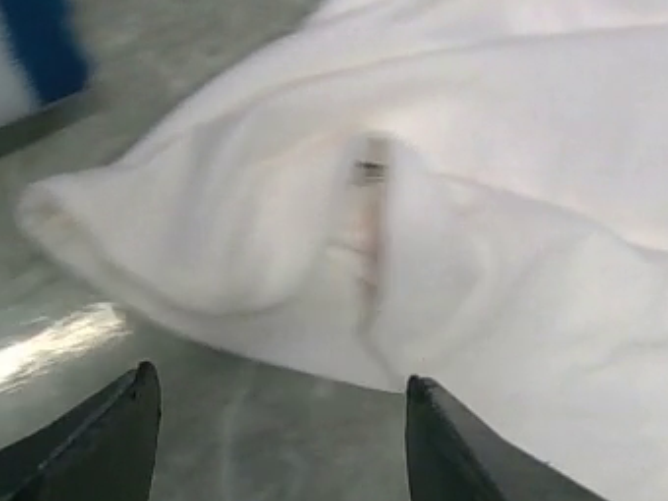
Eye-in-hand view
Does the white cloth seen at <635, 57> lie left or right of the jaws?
right
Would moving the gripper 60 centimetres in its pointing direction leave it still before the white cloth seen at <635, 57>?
no
